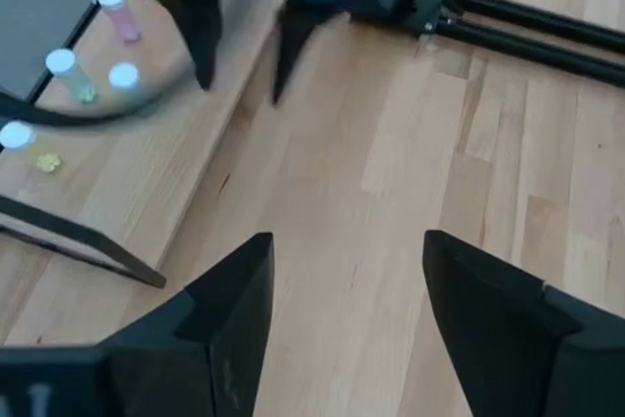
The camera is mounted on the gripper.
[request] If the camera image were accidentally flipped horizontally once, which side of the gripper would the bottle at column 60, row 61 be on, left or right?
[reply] right
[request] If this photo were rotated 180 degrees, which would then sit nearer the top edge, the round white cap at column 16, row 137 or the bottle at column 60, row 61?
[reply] the round white cap
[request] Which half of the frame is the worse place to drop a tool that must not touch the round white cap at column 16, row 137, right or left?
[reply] left
